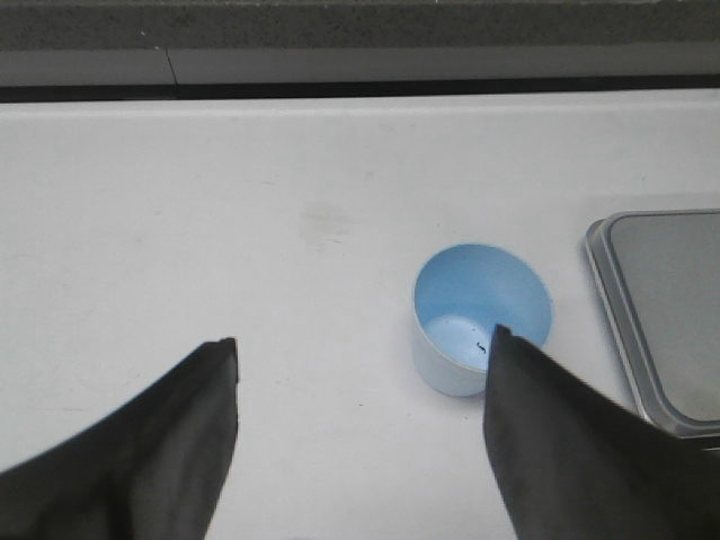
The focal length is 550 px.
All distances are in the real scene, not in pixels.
**Question:** What distance is there between point [444, 45] and point [696, 412]? A rough figure will do.
**Answer:** 31 centimeters

**Question:** What's nearer the camera in this picture, point [696, 412] or point [71, 288]?
**Answer:** Point [696, 412]

**Question:** Is point [429, 244] nearer the camera than point [443, 423] is? (Y/N)
**Answer:** N

**Question:** I want to know how far point [184, 186] is from the camera. A rough figure will do.
**Answer:** 42 centimeters

